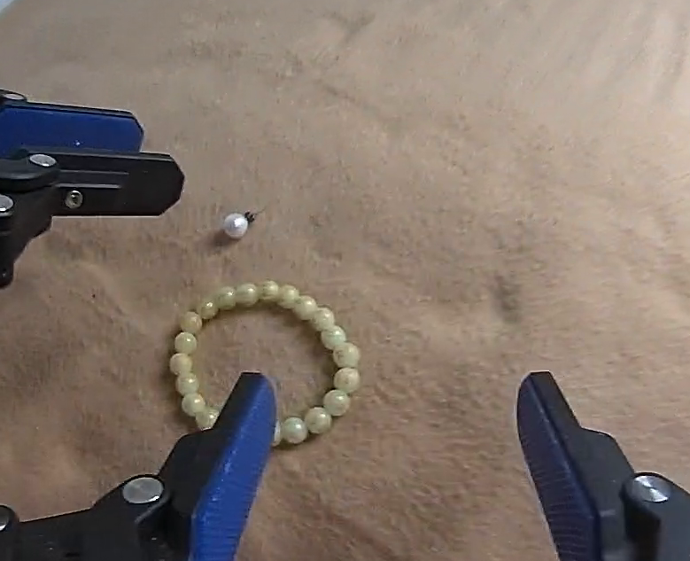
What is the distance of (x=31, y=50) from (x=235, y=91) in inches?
6.99

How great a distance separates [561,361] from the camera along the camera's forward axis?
0.15 meters

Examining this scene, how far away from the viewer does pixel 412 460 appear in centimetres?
14.8

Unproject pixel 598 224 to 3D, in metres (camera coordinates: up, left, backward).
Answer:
(0.018, -0.086, -0.172)

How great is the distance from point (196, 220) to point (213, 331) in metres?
0.05

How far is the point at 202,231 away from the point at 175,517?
0.14 m

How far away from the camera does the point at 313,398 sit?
16.2 cm

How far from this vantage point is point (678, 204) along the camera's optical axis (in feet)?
0.56

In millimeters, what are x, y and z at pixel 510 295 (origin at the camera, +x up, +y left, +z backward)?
(-5, -52, -166)

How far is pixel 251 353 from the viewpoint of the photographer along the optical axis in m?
0.17

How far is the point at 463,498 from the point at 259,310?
88 millimetres

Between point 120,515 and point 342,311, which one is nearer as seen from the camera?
point 120,515

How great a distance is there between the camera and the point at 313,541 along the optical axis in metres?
0.14

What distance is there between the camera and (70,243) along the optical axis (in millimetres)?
207

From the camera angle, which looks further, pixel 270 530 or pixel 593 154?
pixel 593 154

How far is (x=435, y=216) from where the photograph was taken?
18.4 centimetres

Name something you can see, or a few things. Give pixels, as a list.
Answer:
- yellow-green bead bracelet (266, 354)

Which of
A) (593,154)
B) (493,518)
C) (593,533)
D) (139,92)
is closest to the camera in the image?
(593,533)
